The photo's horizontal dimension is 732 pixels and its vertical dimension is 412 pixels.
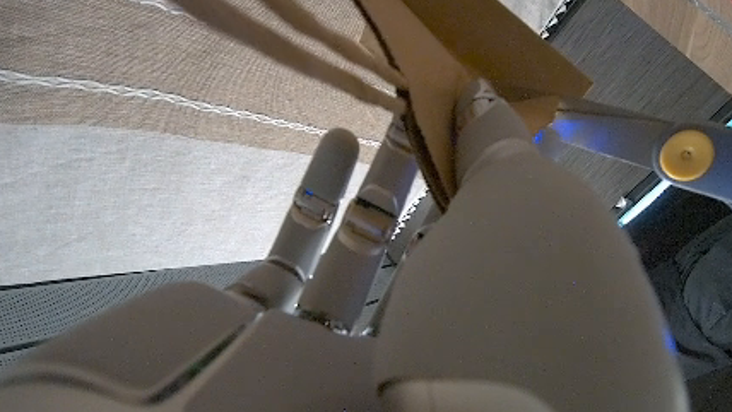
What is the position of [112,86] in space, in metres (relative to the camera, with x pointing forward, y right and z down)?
(0.510, -0.279, -0.122)

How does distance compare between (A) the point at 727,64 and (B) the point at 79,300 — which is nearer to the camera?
(A) the point at 727,64

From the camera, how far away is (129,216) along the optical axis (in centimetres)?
65.0

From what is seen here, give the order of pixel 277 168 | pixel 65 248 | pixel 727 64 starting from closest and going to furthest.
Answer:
pixel 727 64 < pixel 65 248 < pixel 277 168

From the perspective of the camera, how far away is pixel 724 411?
4.552 ft

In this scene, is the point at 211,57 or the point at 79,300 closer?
the point at 211,57

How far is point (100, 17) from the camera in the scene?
1.512ft

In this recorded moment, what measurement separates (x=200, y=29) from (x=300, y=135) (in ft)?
0.771

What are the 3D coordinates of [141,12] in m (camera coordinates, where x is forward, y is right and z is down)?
(0.475, -0.229, -0.185)

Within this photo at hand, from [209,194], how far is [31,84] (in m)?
0.264

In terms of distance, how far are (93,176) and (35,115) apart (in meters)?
0.103

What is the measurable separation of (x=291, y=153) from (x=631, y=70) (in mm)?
1843

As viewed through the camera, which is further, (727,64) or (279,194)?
(279,194)

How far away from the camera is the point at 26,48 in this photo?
0.449 meters

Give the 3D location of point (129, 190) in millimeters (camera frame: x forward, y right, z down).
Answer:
(618, -326, -15)

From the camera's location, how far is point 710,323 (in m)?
1.123

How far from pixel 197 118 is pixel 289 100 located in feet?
0.448

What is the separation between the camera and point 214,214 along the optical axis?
29.32 inches

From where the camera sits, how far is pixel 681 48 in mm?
605

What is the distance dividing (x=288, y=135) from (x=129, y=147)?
22.4 cm

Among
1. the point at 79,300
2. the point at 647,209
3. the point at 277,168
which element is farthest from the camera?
the point at 647,209

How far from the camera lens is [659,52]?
5.491 feet

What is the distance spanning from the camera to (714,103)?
5.075ft
